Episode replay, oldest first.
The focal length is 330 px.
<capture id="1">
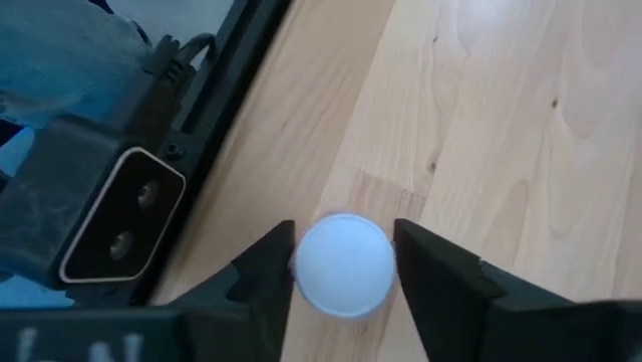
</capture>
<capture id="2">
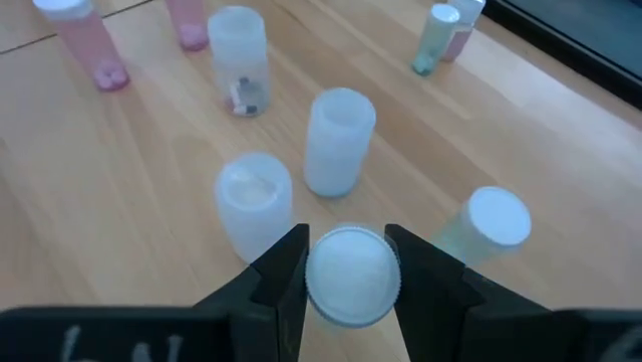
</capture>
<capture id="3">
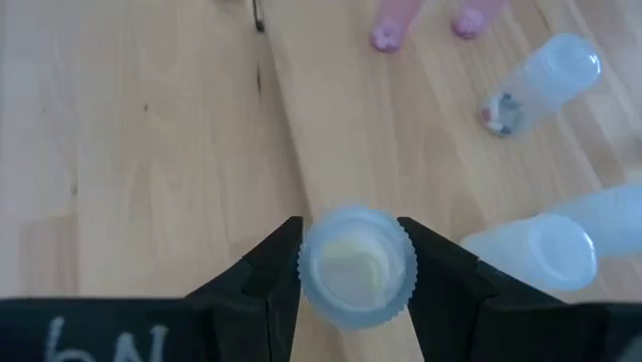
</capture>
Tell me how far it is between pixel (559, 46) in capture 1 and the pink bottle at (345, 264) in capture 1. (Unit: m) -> 0.178 m.
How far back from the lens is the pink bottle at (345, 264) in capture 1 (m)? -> 0.084 m.
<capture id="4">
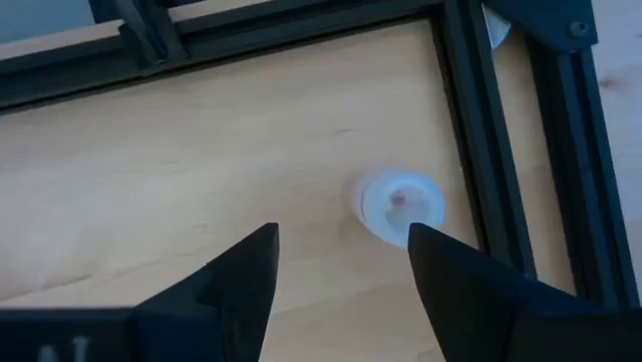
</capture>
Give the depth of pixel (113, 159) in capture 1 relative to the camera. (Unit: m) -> 0.093 m.
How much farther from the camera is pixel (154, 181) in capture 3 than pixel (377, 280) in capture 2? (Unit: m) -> 0.146 m.
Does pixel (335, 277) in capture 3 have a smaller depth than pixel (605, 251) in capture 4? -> Yes.
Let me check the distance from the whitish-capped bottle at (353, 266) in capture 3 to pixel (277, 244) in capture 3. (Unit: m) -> 0.020 m.
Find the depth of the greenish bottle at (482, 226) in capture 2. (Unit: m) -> 0.130 m.
